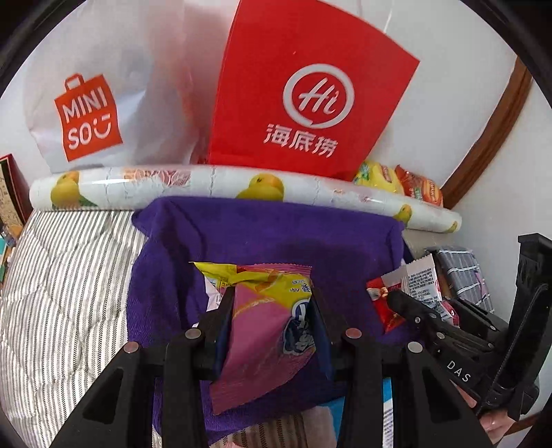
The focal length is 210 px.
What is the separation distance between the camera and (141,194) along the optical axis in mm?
192

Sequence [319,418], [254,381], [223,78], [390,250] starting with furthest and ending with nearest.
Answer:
[390,250]
[223,78]
[319,418]
[254,381]

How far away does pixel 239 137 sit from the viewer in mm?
235

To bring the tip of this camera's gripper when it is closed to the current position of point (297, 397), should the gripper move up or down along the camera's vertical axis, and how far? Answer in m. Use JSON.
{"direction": "down", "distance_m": 0.099}

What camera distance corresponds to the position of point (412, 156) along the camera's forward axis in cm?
41.6

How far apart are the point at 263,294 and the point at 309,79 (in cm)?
21.8

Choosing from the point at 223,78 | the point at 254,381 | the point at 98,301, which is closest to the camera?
the point at 254,381

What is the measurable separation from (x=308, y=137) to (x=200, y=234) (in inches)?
6.91

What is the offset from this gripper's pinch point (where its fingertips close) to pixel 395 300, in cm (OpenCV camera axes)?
(10.4, 1.7, 2.1)

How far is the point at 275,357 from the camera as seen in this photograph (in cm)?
8.9

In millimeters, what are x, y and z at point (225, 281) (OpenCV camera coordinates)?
(-27, 25, 121)

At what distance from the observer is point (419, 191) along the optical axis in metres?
0.411

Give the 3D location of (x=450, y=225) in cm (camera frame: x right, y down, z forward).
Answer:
(43.3, -3.2, 38.1)

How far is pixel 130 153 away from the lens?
0.182m

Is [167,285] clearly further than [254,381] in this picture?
Yes

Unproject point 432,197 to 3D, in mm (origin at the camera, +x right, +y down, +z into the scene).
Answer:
(411, -108, 425)

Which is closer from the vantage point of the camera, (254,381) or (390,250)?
(254,381)

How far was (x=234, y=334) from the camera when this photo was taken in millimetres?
84

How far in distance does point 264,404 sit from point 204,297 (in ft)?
0.354

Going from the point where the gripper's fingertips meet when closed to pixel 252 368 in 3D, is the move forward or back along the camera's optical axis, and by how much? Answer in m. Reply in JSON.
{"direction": "back", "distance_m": 0.049}

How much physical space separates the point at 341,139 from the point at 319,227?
12.3cm

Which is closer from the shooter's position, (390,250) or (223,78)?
(223,78)

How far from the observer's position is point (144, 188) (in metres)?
0.189

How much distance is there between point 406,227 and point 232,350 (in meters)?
0.382

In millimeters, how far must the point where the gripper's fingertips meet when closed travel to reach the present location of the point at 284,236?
129

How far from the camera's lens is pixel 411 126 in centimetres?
34.5

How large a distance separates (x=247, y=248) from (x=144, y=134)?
0.567 feet
